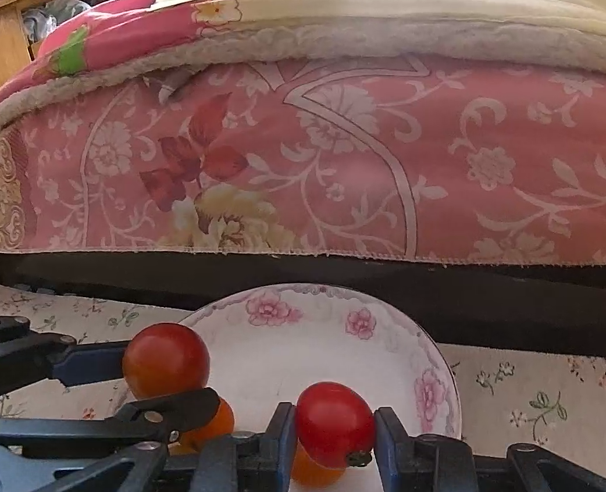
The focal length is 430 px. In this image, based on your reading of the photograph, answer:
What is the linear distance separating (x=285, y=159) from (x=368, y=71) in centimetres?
6.6

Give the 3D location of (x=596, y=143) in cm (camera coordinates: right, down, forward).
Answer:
(13.5, -5.4, 16.6)

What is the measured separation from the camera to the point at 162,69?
0.813 ft

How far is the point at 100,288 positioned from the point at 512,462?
348 mm

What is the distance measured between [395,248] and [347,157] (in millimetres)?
54

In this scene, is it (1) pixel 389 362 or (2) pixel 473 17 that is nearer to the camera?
(2) pixel 473 17

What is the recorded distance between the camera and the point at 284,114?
0.23 meters

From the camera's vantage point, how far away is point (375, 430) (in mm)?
125

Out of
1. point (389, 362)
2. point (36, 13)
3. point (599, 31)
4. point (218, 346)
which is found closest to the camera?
point (599, 31)

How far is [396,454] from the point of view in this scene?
0.10 meters

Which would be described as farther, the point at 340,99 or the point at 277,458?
the point at 340,99

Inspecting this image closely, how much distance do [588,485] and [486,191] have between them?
0.524 feet

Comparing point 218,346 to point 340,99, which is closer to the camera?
point 340,99

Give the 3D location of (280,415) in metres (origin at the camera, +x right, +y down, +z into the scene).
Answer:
(-0.007, 0.049, 0.119)

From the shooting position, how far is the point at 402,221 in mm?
221

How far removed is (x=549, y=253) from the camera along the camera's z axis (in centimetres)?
19.6

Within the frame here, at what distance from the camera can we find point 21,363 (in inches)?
5.81

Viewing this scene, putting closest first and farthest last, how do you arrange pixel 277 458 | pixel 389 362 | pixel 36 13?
pixel 277 458 → pixel 389 362 → pixel 36 13

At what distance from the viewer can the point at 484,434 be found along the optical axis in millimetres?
191

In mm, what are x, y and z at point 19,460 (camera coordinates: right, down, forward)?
(-82, 56, 92)

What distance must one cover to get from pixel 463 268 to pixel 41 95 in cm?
32.3

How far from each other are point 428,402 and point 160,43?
0.25 m

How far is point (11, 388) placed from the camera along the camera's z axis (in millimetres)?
143
